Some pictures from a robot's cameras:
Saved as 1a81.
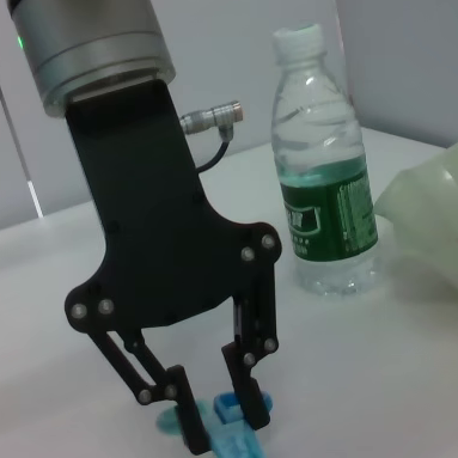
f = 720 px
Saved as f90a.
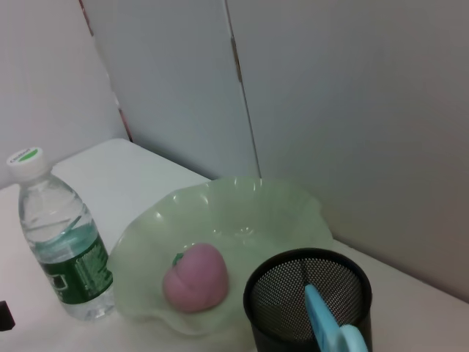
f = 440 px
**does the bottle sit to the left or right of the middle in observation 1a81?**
Right.

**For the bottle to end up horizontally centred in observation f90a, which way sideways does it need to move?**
Right.

